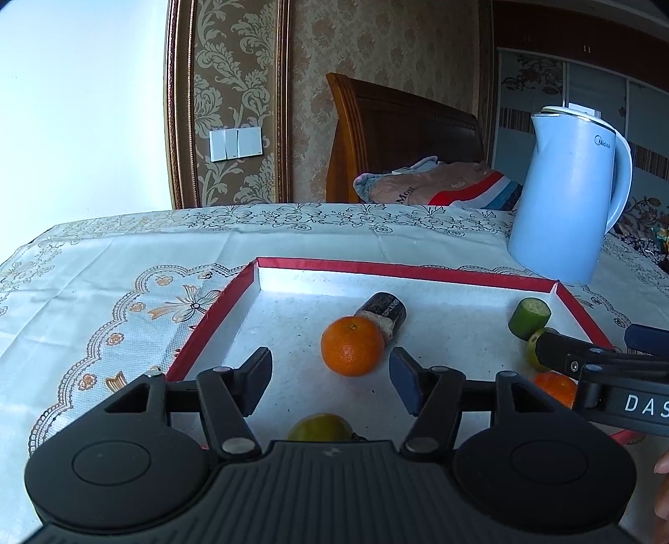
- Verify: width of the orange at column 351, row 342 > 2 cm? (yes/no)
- yes
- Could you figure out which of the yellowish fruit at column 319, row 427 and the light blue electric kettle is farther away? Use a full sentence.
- Between the light blue electric kettle and the yellowish fruit at column 319, row 427, the one that lies farther from the camera is the light blue electric kettle.
